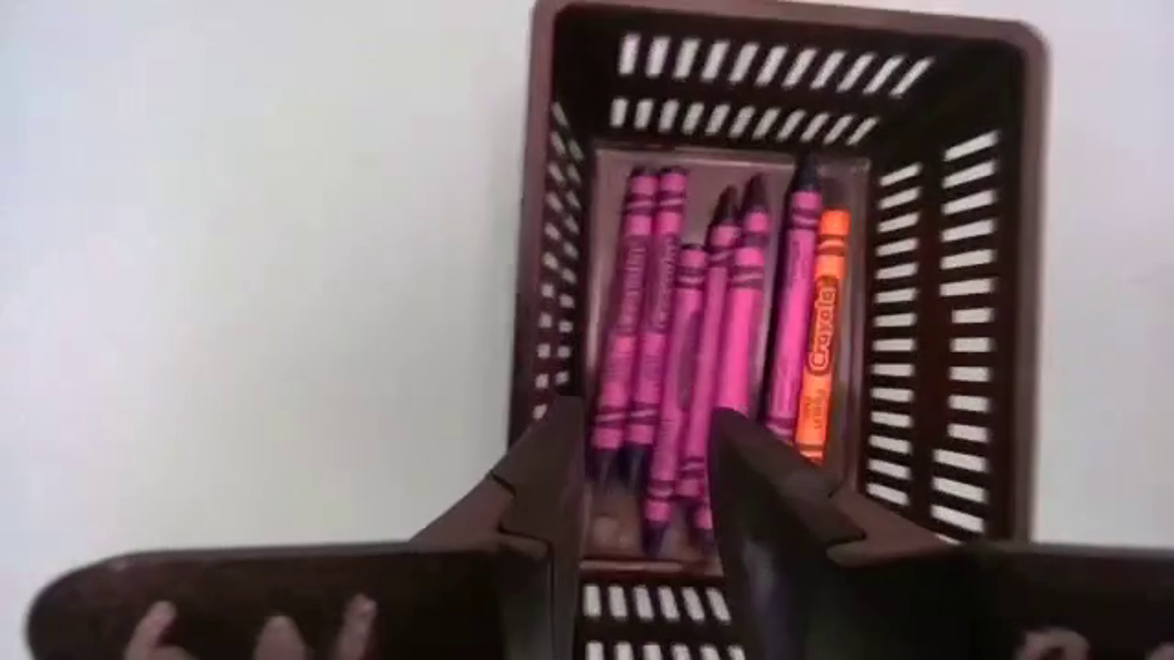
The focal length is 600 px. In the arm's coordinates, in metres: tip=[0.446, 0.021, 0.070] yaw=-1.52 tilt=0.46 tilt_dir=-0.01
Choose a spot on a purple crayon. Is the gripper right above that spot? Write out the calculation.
Purple crayon: at (609, 422)
Spot straight below the gripper: (627, 420)
Error right in the picture ~ -0.005 m
Error up in the picture ~ -0.001 m
Picture right, in the arm's axes = (cos(yaw), sin(yaw)) = (cos(-1.52), sin(-1.52)) = (0.051, -0.999)
Picture up, in the arm's axes = (-sin(yaw), cos(yaw)) = (0.999, 0.051)
Move = error right * picture right + error up * picture up = -0.005 * (0.051, -0.999) + (-0.001) * (0.999, 0.051) = (-0.001, 0.005) m
Target = tip + move = (0.446, 0.021) + (-0.001, 0.005) = (0.445, 0.026) m
Distance to move = sqrt((-0.001)**2 + 0.005**2) = 0.005 m
Lined up (within 0.02 m)? 0.005 < 0.02, so yes
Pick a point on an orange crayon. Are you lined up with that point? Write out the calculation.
Orange crayon: at (813, 422)
Spot straight below the gripper: (627, 420)
Error right in the picture ~ 0.052 m
Error up in the picture ~ -0.001 m
Picture right, in the arm's axes = (cos(yaw), sin(yaw)) = (cos(-1.52), sin(-1.52)) = (0.051, -0.999)
Picture up, in the arm's axes = (-sin(yaw), cos(yaw)) = (0.999, 0.051)
Move = error right * picture right + error up * picture up = 0.052 * (0.051, -0.999) + (-0.001) * (0.999, 0.051) = (0.002, -0.052) m
Target = tip + move = (0.446, 0.021) + (0.002, -0.052) = (0.448, -0.031) m
Distance to move = sqrt(0.002**2 + (-0.052)**2) = 0.052 m
Lined up (within 0.02 m)? 0.052 >= 0.02, so no
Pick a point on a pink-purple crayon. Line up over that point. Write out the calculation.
Pink-purple crayon: at (670, 186)
Spot straight below the gripper: (627, 420)
Error right in the picture ~ 0.011 m
Error up in the picture ~ 0.066 m
Picture right, in the arm's axes = (cos(yaw), sin(yaw)) = (cos(-1.52), sin(-1.52)) = (0.051, -0.999)
Picture up, in the arm's axes = (-sin(yaw), cos(yaw)) = (0.999, 0.051)
Move = error right * picture right + error up * picture up = 0.011 * (0.051, -0.999) + 0.066 * (0.999, 0.051) = (0.066, -0.008) m
Target = tip + move = (0.446, 0.021) + (0.066, -0.008) = (0.512, 0.013) m
Distance to move = sqrt(0.066**2 + (-0.008)**2) = 0.066 m
Lined up already (within 0.02 m)? 0.066 >= 0.02, so no
